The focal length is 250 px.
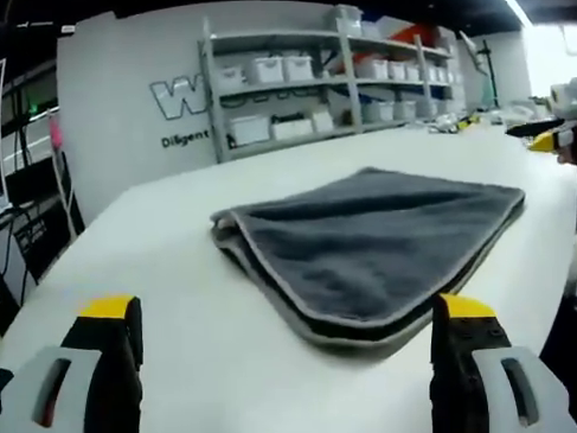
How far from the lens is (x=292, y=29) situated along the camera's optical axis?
2.589m

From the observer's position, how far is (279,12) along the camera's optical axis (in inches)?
96.30

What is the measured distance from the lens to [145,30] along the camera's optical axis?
1.900 m

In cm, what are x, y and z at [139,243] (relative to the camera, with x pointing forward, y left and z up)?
(36.7, 24.7, -5.1)

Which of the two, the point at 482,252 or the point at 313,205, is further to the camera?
the point at 313,205

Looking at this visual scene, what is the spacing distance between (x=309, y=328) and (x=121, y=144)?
2.807 m

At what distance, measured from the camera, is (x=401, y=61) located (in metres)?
3.340

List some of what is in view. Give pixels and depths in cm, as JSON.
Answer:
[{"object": "white tabletop", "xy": [173, 262], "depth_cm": 29.7}]

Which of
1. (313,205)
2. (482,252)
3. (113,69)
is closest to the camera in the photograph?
(482,252)

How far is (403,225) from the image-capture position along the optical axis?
0.876 feet

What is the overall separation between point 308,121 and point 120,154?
2128 millimetres

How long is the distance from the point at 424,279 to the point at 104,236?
54.3 centimetres

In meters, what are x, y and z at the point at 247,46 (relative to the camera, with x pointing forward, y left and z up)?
(2.245, 0.447, 1.810)

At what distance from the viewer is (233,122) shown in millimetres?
2308

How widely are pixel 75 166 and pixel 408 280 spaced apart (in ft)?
9.821

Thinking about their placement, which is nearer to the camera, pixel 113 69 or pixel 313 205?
pixel 313 205

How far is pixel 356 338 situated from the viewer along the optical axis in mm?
142

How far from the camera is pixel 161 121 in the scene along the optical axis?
2.313 meters
